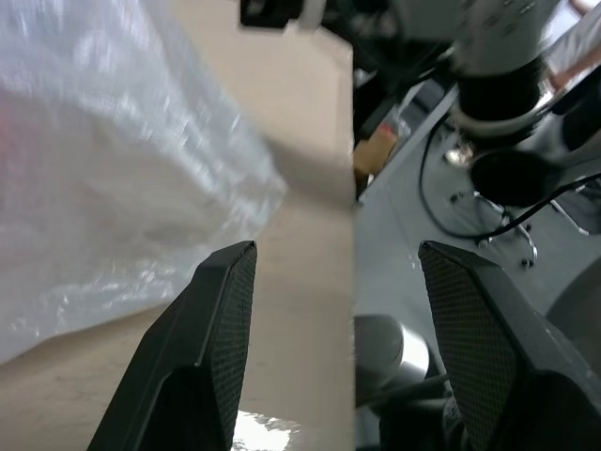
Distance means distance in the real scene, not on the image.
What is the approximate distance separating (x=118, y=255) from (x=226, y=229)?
0.056m

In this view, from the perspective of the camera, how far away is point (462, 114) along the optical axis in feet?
0.905

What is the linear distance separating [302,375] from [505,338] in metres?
0.124

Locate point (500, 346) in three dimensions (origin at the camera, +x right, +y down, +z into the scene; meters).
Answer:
(0.034, 0.020, 0.062)

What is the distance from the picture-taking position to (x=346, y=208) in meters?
0.263

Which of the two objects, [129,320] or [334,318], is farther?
[334,318]

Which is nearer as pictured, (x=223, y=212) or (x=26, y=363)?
(x=26, y=363)

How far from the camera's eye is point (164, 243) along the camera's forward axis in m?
0.173

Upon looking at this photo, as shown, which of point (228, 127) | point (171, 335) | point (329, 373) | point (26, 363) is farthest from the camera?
point (228, 127)

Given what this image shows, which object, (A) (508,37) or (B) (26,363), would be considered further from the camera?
(A) (508,37)

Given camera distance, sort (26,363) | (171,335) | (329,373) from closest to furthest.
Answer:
(171,335)
(26,363)
(329,373)

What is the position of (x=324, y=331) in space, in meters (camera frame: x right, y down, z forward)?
(0.012, 0.054, 0.191)

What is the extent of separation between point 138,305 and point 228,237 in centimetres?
6.0

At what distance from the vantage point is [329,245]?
23.1 cm

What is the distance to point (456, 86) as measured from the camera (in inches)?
10.51

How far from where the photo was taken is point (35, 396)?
118 mm

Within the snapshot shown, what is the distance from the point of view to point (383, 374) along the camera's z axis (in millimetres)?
349

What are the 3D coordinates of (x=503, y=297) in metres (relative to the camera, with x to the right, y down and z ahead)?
(0.037, 0.013, 0.067)

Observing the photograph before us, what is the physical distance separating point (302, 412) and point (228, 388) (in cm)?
10.3

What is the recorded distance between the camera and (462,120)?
0.279 metres

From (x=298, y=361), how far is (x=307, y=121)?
20.6cm

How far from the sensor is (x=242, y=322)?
0.086 meters

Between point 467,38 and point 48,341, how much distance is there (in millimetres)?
260
